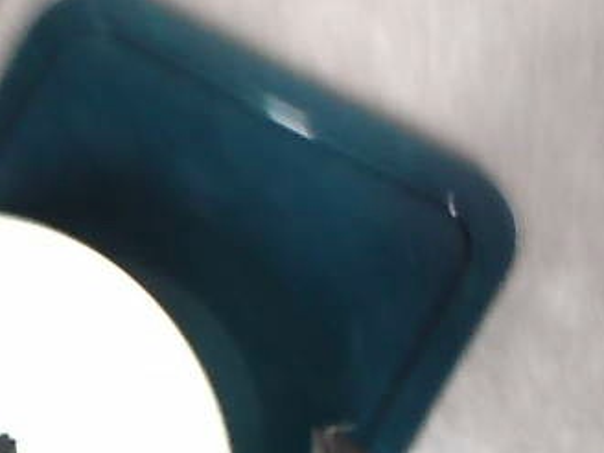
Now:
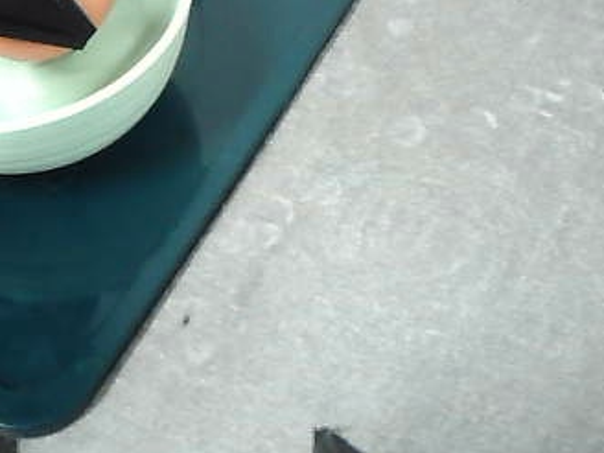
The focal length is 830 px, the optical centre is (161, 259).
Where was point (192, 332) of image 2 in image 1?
out of view
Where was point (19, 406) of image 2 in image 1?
out of view
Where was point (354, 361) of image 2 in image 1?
out of view
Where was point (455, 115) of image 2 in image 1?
out of view
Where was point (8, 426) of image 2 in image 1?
out of view
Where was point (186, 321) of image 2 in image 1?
out of view
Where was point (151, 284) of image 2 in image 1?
out of view
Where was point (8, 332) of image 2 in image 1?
out of view
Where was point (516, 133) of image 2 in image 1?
out of view
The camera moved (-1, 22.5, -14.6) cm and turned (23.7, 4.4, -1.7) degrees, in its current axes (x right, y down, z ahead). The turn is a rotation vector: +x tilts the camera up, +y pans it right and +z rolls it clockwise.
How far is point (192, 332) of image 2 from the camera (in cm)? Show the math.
Match in image 1: out of view, so can't triangulate
Depth by eye: about 29.1 cm
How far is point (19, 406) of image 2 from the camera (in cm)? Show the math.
Match in image 1: out of view, so can't triangulate
Depth by eye: about 27.4 cm
